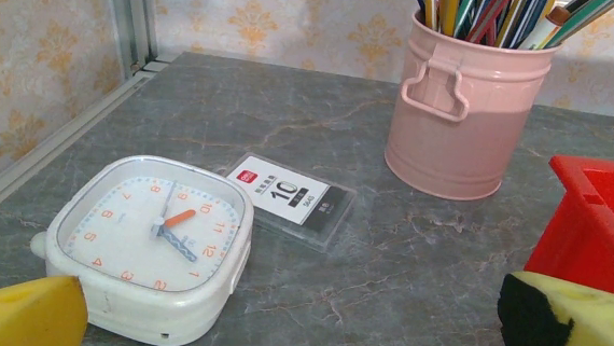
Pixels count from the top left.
Input: After mirroring the image top-to-bottom, is the cup @ <471, 128> on the right or left side? Return JSON.
Output: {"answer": "right"}
Input: A vertical line starts at the photo's centre and slides sideways. To cross the clock @ <148, 241> before reaching a side edge, which way should it slide, left or right? Return JSON.
Output: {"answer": "left"}
Input: If the camera were pointing due north, would the clock @ <148, 241> be east or west of the card @ <290, 201>? Return JSON.
Output: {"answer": "west"}
Input: If the cup @ <471, 128> slid into the card @ <290, 201>, which way would the card @ <290, 201> get knocked from the camera's view, left or right? Return JSON.
Output: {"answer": "left"}
